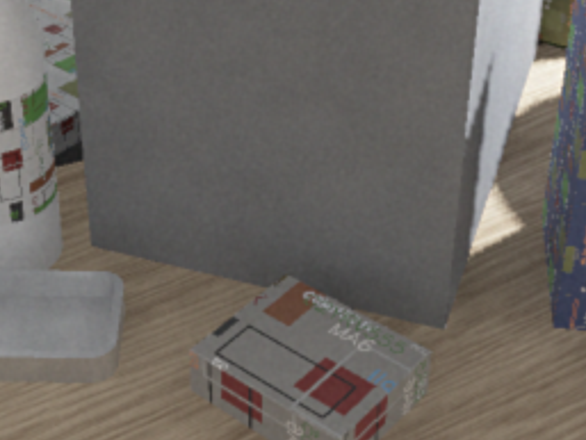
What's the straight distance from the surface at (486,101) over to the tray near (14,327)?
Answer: 268 millimeters
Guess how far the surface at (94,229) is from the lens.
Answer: 706 millimeters
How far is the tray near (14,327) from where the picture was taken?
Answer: 656 millimeters
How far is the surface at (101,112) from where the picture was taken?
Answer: 656 millimeters
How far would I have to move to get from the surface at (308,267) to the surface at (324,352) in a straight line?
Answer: 71 millimeters
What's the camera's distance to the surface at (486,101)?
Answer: 656 millimeters
